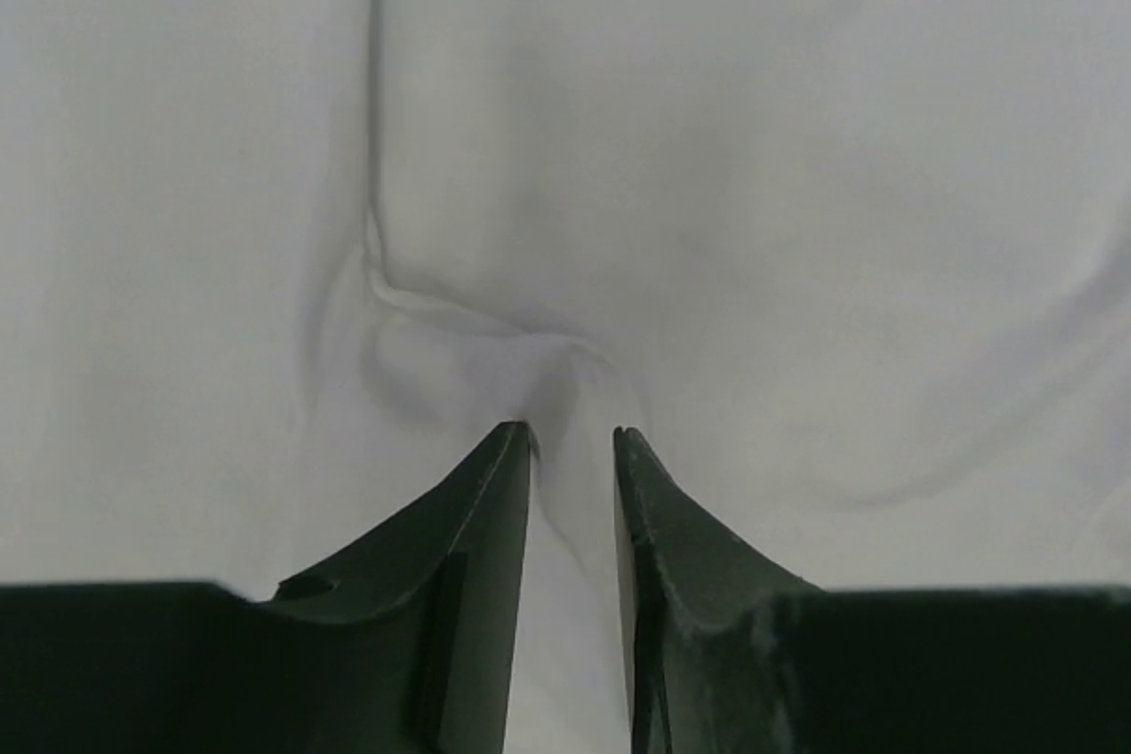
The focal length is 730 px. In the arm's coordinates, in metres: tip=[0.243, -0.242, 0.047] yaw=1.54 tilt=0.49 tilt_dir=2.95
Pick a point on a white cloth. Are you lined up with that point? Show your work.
White cloth: at (747, 146)
Going straight down, the gripper lands at: (562, 365)
Offset right in the picture ~ 0.044 m
Offset up in the picture ~ 0.053 m
Picture right, in the arm's axes = (cos(yaw), sin(yaw)) = (cos(1.54), sin(1.54)) = (0.031, 1.000)
Picture up, in the arm's axes = (-sin(yaw), cos(yaw)) = (-1.000, 0.031)
Move = offset right * picture right + offset up * picture up = 0.044 * (0.031, 1.000) + 0.053 * (-1.000, 0.031) = (-0.052, 0.046) m
New position = tip + move = (0.243, -0.242) + (-0.052, 0.046) = (0.191, -0.196) m
Length of the move = sqrt((-0.052)**2 + 0.046**2) = 0.069 m
Lined up (within 0.02 m)? 0.069 >= 0.02, so no
